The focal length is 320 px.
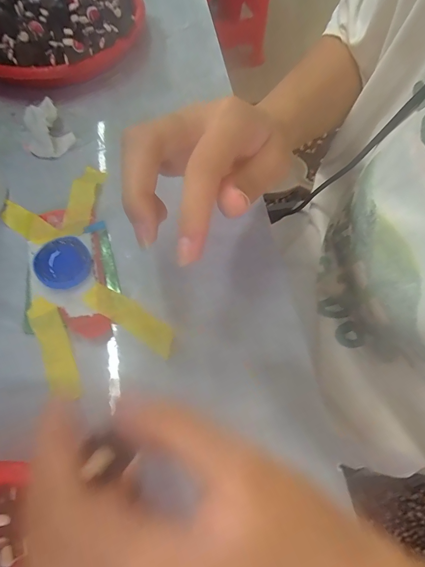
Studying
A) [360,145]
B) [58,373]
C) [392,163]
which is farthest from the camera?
[360,145]

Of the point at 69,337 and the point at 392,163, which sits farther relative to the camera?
the point at 392,163

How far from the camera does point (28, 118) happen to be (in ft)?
0.870

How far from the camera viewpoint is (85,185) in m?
0.256

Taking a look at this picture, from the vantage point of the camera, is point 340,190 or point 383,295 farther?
point 340,190

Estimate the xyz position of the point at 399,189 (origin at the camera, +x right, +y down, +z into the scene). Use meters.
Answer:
(0.131, -0.066, 0.242)

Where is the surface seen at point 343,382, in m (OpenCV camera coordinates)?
(0.130, 0.100, 0.337)

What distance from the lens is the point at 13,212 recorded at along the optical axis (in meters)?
0.242

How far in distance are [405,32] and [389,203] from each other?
11.5 cm

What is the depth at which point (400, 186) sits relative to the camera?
0.792 feet

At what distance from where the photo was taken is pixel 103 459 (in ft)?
0.349

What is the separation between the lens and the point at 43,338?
21.0 centimetres

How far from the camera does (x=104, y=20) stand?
28.4 cm

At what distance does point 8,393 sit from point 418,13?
0.360 meters

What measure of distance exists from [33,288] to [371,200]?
0.258 m

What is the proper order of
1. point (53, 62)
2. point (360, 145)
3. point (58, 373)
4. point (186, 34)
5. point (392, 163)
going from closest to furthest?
point (58, 373) → point (392, 163) → point (53, 62) → point (360, 145) → point (186, 34)

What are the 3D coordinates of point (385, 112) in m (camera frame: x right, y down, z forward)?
(0.144, -0.144, 0.288)

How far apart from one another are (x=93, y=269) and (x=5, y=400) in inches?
3.99

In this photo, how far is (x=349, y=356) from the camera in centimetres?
33.8

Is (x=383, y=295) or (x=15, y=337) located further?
(x=383, y=295)

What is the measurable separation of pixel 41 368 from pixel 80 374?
0.087ft

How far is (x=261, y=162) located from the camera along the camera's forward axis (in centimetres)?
17.2

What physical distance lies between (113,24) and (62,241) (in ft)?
0.691
